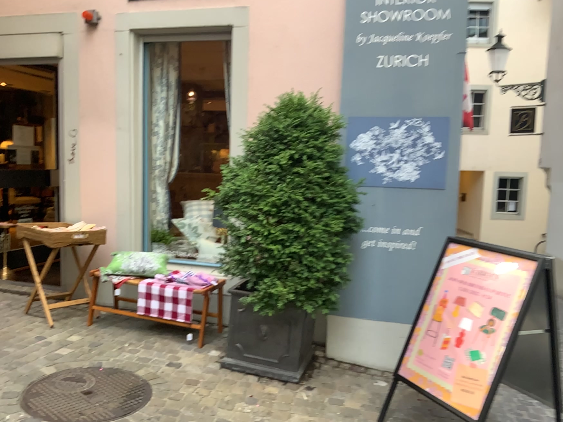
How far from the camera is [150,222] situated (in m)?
4.80

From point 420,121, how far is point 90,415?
110 inches

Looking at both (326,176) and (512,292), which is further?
(326,176)

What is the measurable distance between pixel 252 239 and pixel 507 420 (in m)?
1.87

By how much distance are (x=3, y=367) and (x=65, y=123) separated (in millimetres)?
2619

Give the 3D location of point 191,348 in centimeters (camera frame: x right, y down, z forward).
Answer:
(-66, 101, 376)

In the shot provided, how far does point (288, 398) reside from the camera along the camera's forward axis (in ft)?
10.1

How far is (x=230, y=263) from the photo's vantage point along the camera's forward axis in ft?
11.3

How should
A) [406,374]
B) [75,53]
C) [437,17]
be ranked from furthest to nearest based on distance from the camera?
1. [75,53]
2. [437,17]
3. [406,374]

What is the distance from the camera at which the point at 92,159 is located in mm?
4594

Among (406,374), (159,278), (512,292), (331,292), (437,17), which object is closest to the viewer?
(512,292)

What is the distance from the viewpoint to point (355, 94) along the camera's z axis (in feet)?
12.4

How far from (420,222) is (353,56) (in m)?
1.31

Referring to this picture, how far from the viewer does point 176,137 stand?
15.6 ft

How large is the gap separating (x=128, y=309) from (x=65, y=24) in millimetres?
2653

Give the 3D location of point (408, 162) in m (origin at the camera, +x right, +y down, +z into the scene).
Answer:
(0.90, -0.34, 3.65)

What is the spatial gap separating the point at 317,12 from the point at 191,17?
106 cm

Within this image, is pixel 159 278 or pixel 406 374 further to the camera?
pixel 159 278

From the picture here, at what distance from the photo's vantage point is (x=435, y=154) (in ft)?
11.9

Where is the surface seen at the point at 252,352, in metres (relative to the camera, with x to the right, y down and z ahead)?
(-0.20, 0.95, 3.44)

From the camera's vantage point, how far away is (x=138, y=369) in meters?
3.30

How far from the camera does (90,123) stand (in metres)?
4.58

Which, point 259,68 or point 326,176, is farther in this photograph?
point 259,68
